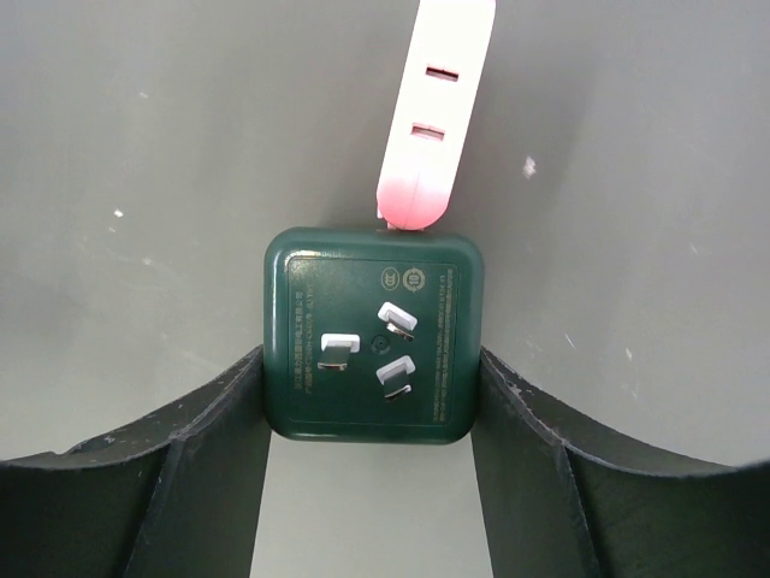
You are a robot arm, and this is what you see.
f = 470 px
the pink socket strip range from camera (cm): 10.1
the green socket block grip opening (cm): 5.5
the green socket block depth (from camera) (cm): 11.9
